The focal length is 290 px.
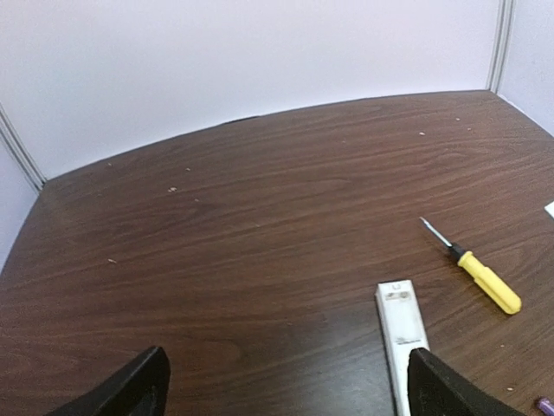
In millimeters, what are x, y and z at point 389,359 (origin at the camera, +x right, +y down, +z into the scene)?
(85, 115, 206)

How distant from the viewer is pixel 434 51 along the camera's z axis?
1.728 ft

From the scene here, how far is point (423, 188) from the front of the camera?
13.97 inches

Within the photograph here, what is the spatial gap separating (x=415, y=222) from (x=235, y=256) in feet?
0.69

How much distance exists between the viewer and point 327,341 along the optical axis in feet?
0.78

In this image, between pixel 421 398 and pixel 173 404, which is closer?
pixel 421 398

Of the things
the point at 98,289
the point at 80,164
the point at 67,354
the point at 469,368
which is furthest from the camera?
the point at 80,164

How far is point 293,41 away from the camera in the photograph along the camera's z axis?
483 millimetres

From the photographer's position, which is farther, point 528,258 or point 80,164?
point 80,164

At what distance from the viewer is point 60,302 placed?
29.1 centimetres

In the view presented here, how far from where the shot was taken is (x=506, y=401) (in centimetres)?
16.4

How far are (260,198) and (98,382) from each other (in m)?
0.29

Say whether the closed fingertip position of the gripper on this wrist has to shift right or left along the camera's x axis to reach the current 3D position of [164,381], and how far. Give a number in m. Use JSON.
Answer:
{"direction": "left", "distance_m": 0.045}

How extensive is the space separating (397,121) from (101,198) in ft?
1.77

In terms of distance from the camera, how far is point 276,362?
23.0 cm

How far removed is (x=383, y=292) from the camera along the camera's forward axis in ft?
0.79

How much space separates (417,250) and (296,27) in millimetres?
441

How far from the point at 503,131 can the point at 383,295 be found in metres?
0.45

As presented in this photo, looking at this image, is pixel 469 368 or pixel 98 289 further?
pixel 98 289

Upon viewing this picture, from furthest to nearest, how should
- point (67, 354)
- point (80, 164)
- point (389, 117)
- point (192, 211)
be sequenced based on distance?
1. point (80, 164)
2. point (389, 117)
3. point (192, 211)
4. point (67, 354)

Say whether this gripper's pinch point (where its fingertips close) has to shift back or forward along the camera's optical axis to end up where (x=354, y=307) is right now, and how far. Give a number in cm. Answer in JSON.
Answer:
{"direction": "forward", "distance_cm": 16.4}

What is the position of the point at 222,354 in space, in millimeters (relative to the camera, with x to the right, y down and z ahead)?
(-56, 125, 239)

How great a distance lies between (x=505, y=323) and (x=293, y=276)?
8.75 inches

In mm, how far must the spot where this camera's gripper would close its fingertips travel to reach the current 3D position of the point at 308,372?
150

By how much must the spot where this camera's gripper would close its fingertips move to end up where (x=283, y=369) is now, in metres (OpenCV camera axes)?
(-0.002, 0.077, 0.131)

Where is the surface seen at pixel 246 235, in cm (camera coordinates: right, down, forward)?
(-4.4, 2.2, 33.6)

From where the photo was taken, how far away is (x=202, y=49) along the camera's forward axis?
1.517 feet
